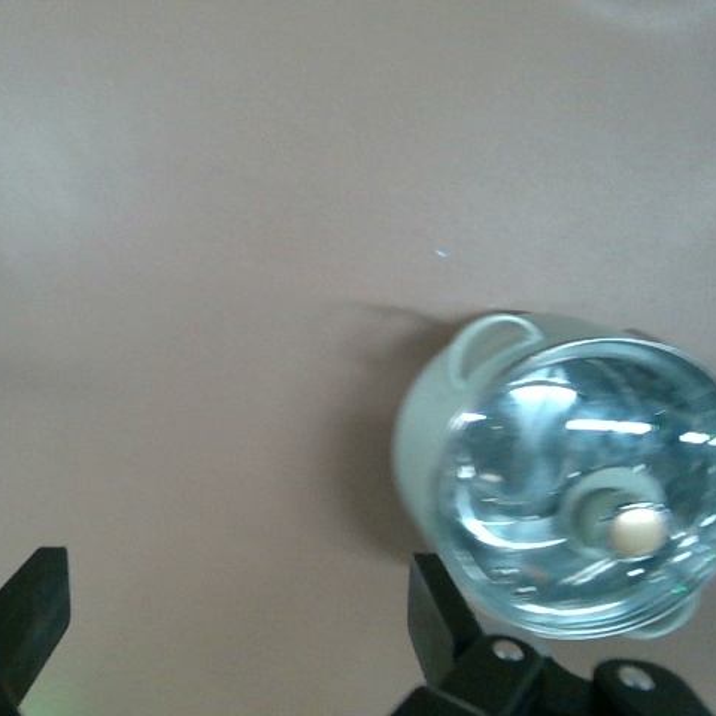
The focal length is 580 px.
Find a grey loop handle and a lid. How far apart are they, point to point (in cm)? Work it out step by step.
Grey loop handle: at (482, 327), depth ≈ 41.4 cm
Lid: at (591, 495), depth ≈ 38.7 cm
Offset in the image plane ≈ 13.2 cm
Depth offset = 41.4 - 38.7 = 2.7 cm
Straight-line distance = √(offset in the image plane² + depth offset²) = √(13.2² + 2.7²) = 13.5 cm
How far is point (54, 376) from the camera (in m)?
0.546
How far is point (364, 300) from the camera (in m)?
0.534
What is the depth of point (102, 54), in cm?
49.0
